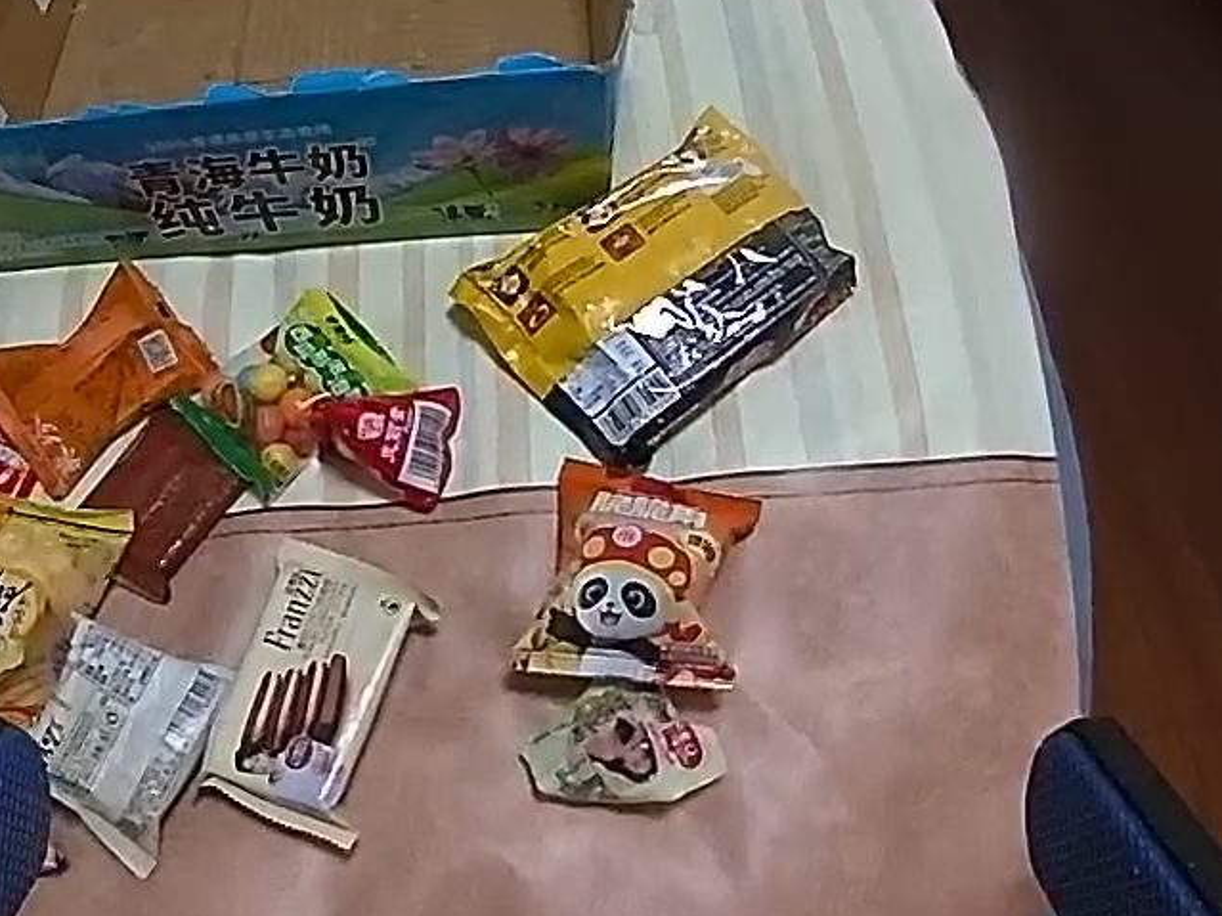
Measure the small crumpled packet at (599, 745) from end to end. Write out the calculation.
True size ≈ 8.0 cm
Edges: (527, 741), (722, 754)
Apparent size = √((722 − 527)² + (754 − 741)²) = 195 px
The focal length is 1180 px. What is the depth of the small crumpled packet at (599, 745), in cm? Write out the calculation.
Depth = focal length × true size ÷ apparent size = 1180 × 8.0 ÷ 195 = 48.4 cm
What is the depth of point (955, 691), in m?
0.483
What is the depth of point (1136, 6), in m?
1.929
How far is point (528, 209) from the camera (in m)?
0.571
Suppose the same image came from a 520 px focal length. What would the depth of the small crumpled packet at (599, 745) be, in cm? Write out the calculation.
Depth = focal length × true size ÷ apparent size = 520 × 8.0 ÷ 195 = 21.3 cm
